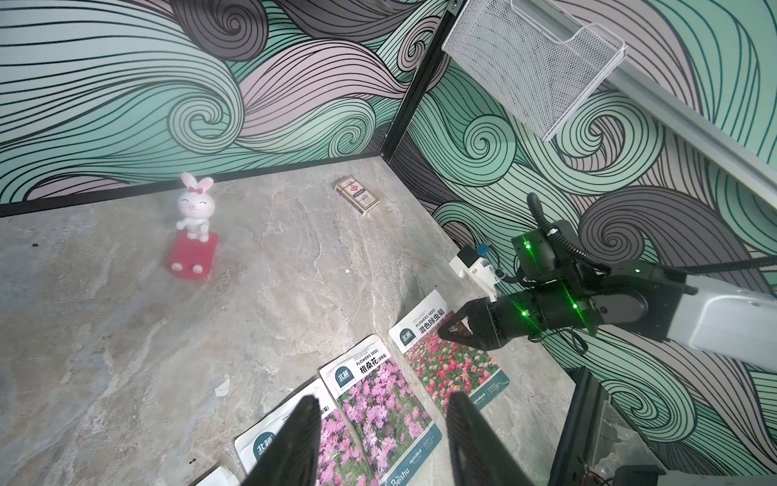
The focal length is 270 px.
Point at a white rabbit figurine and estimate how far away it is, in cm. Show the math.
Position in the image: (195, 203)
Opposite edges: (191, 239), (199, 181)
Size in the image = sqrt((199 - 191)**2 + (239 - 181)**2) = 59 px
True size ~ 8.4 cm
Distance from the camera = focal length * true size / size in the image = 270 * 8.4 / 59 = 38.4 cm
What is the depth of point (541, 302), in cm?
35.5
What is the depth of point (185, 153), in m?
0.453
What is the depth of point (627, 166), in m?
0.483
